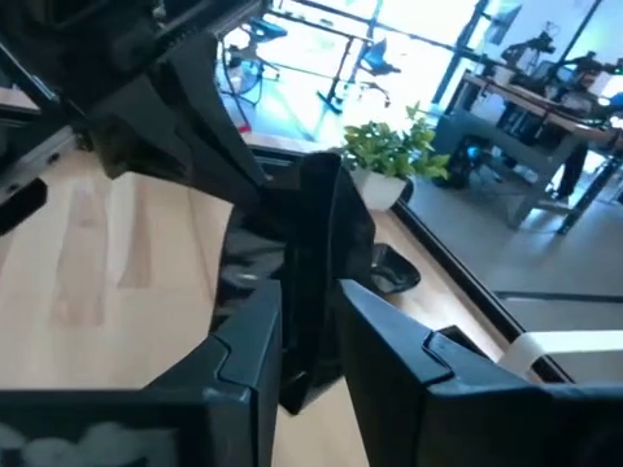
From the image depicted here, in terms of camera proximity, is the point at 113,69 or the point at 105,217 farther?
the point at 105,217

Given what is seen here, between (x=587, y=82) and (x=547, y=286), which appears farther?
(x=587, y=82)

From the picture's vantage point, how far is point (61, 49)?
162 mm

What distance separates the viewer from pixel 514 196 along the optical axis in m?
3.593

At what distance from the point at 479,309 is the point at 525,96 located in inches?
133.24

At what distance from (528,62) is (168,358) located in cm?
430.1

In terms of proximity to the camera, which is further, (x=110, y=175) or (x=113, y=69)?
(x=110, y=175)

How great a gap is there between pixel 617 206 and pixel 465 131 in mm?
2304

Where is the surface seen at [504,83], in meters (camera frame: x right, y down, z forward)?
(1.612, -1.262, 3.671)

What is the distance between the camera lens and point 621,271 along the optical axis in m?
3.271

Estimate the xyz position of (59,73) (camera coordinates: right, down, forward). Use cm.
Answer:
(-10.4, -6.6, 16.5)

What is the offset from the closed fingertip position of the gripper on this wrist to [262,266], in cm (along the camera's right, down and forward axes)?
(-2.3, -0.4, 7.5)

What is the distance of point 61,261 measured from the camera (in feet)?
1.259

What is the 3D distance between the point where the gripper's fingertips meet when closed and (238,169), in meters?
0.098

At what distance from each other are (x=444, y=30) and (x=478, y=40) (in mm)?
334

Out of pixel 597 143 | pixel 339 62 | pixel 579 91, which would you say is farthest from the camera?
pixel 339 62

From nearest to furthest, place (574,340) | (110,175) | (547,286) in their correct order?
(110,175) → (574,340) → (547,286)

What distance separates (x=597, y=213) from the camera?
4.373 metres

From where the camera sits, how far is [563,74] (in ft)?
11.793

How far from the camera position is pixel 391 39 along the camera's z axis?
4240 millimetres

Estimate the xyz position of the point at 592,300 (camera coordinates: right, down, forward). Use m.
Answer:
(1.724, 0.412, 2.734)

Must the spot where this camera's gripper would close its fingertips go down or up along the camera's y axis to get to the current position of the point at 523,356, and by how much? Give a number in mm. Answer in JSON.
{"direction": "down", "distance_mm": 51}

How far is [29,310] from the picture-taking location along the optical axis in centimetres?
32.7

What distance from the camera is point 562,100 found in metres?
3.417

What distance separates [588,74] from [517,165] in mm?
890

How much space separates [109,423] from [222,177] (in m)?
0.158

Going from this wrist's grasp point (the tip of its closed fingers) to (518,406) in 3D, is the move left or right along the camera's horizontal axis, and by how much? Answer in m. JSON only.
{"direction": "right", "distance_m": 0.018}
